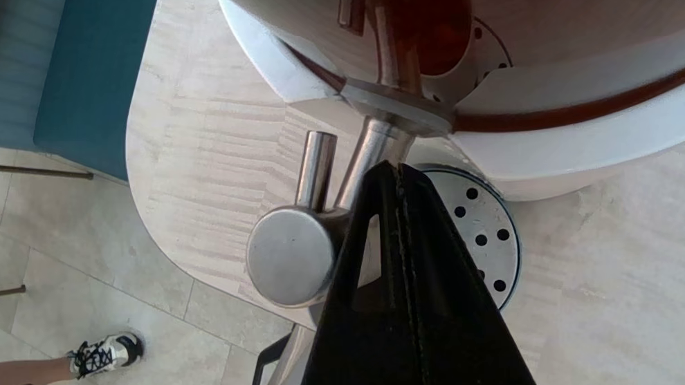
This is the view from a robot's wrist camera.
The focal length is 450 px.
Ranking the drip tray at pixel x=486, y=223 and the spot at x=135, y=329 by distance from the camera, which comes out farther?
the spot at x=135, y=329
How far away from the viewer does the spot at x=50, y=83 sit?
944 mm
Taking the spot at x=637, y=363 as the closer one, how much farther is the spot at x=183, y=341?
1135 mm
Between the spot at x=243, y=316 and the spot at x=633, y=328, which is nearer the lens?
the spot at x=633, y=328
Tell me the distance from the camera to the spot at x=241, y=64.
408 mm
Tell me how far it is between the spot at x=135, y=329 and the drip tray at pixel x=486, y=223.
1528 mm
